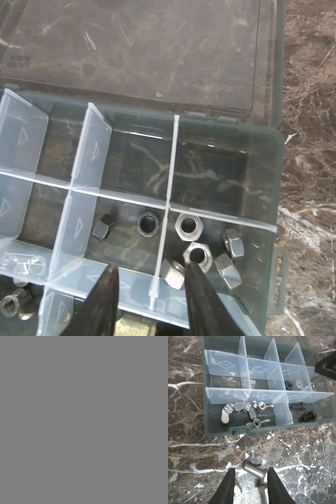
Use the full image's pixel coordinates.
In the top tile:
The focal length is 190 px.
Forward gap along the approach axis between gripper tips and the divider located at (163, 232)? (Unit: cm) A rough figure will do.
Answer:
Roughly 3 cm
